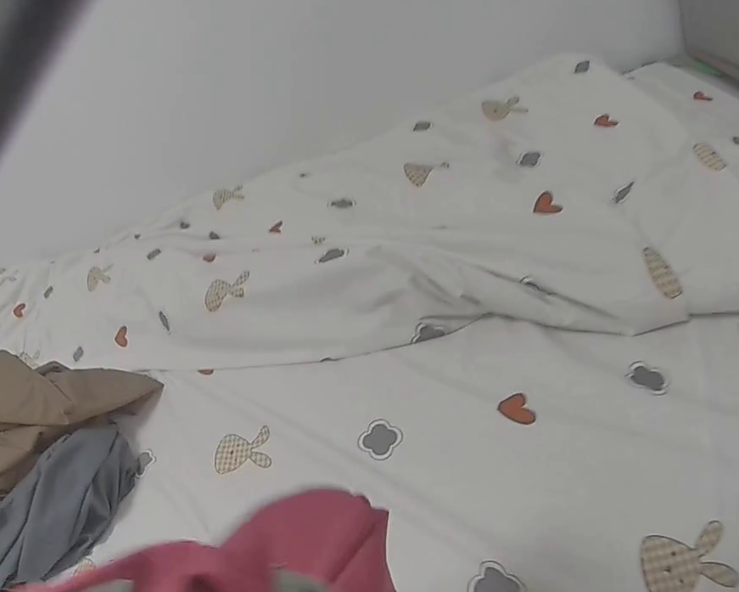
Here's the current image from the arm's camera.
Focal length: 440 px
From the camera's viewpoint, the closer of the spot at pixel column 445, row 234 and the spot at pixel column 573, row 283 is the spot at pixel column 573, row 283.
The spot at pixel column 253, row 478 lies at roughly 18 inches from the camera.
The camera is separated from the spot at pixel column 136, row 24 by 30 inches.
The depth at the spot at pixel column 173, row 369 is 26 inches.
